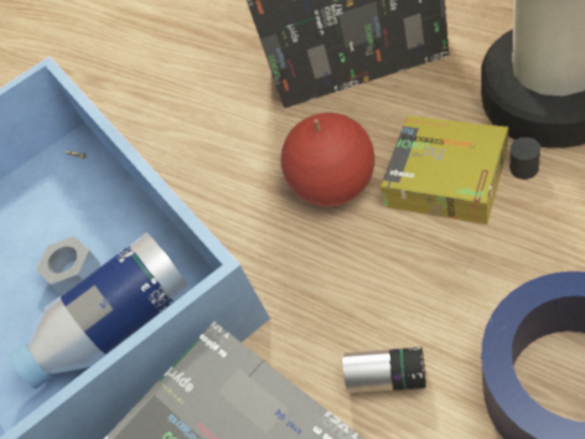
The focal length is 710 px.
Measured from the camera, the box located at 445,169 is 51.3 cm away.
The distance separating the box located at 445,169 and the battery located at 384,370 is roughly 15.9 cm.
Along the camera's viewing axis, the battery located at 384,370 is 43.9 cm out.
The surface at 289,344 lies at roughly 49.3 cm from the camera.
Looking at the cap located at 524,158 and the surface at 94,399, what sits nearer the lens is the surface at 94,399.
The distance between the camera and the surface at 283,378 comes out to 42.1 cm.
In camera coordinates, the surface at 53,227 has a depth of 60.5 cm.
From the viewpoint of this photo, the surface at 353,298 is 50.2 cm away.
